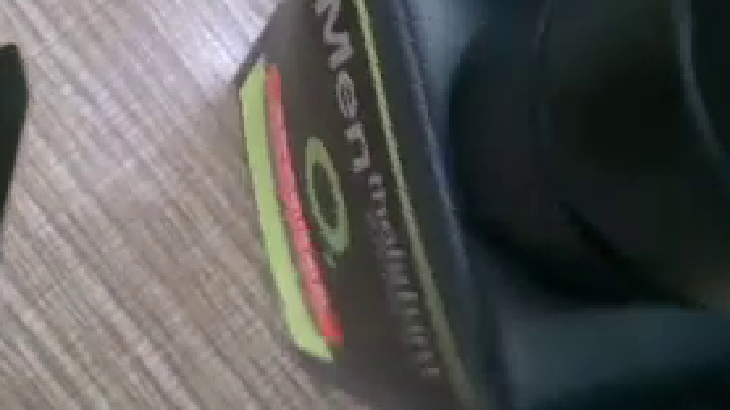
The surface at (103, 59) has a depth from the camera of 0.171 m.
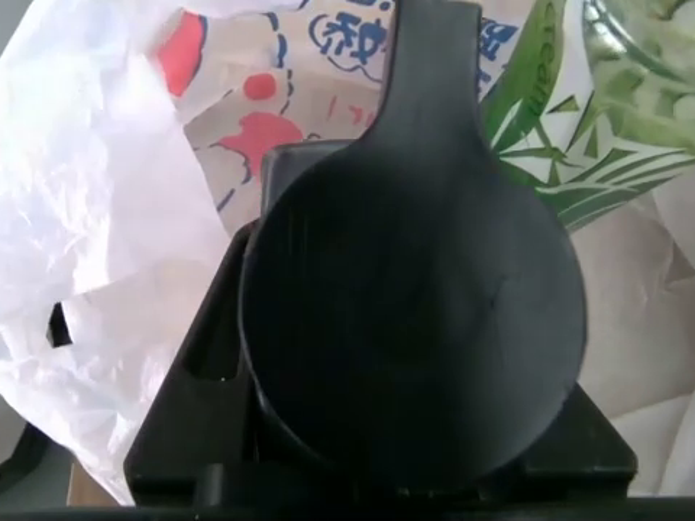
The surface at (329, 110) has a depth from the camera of 0.253 m.
